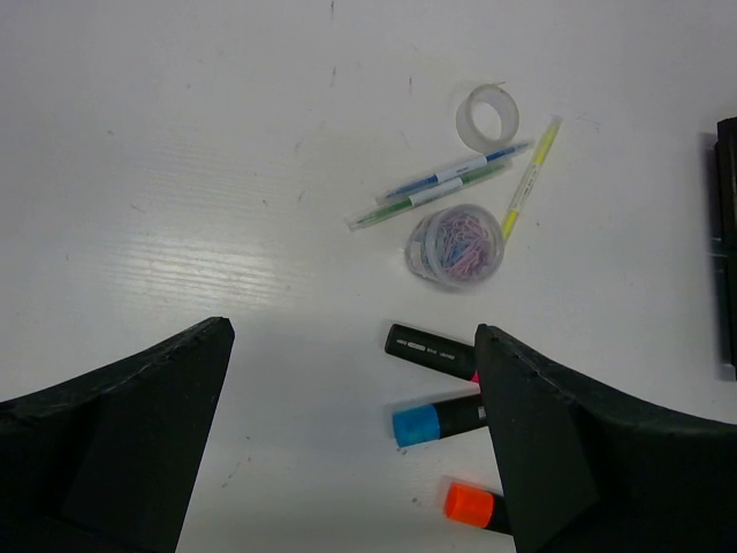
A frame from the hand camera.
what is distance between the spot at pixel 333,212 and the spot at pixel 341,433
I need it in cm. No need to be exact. 17
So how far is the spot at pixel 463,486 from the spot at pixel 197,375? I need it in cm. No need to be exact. 30
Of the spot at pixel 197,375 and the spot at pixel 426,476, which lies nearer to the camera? spot at pixel 197,375
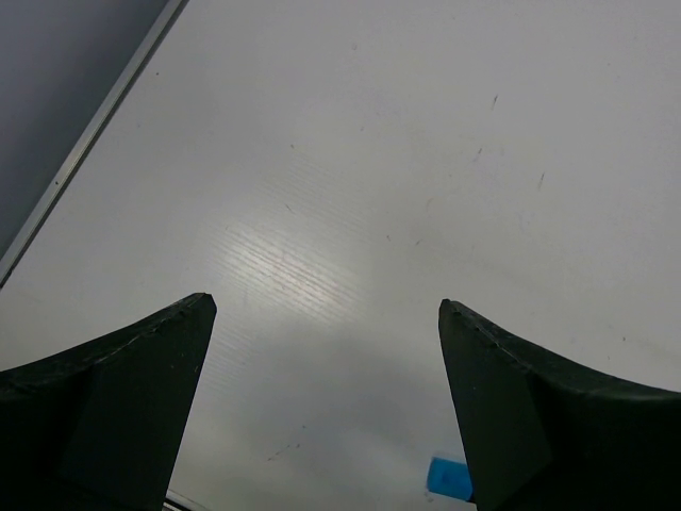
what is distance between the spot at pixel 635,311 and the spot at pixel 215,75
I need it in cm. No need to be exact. 44
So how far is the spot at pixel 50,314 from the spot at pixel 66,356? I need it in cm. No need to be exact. 31
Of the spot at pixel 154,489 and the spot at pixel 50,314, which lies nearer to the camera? spot at pixel 154,489
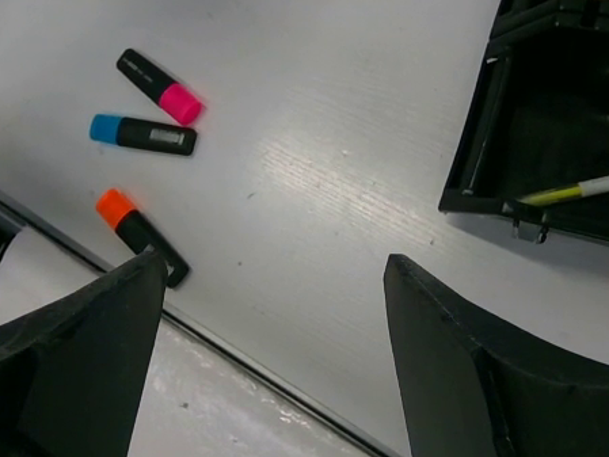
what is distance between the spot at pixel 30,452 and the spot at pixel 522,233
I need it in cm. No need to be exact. 32
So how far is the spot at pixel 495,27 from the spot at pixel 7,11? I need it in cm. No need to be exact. 51
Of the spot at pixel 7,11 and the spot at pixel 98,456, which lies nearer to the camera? spot at pixel 98,456
